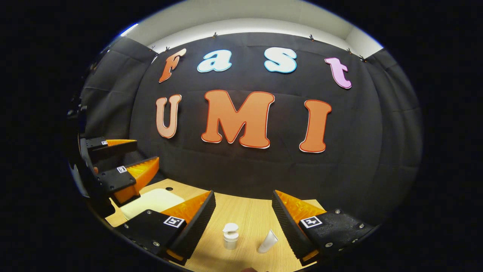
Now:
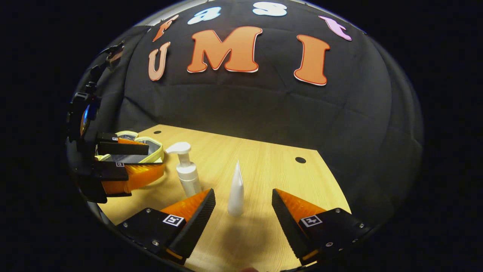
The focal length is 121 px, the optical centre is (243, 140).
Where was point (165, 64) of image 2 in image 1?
[177, 122]
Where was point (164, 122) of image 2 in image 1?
[174, 179]
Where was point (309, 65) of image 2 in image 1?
[312, 136]
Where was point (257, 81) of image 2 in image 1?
[268, 155]
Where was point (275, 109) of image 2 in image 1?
[282, 177]
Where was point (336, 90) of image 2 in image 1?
[333, 152]
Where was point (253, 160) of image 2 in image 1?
[267, 220]
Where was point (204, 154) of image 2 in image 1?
[225, 217]
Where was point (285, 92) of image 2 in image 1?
[291, 163]
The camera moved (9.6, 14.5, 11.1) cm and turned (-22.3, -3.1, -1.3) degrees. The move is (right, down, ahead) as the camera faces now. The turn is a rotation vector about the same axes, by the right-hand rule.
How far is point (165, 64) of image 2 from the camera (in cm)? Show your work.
Match in image 1: (177, 122)
Lens distortion: too large to triangulate
Estimated depth ≈ 45.9 cm
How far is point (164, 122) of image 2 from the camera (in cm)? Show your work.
Match in image 1: (174, 179)
Lens distortion: too large to triangulate
Estimated depth ≈ 71.5 cm
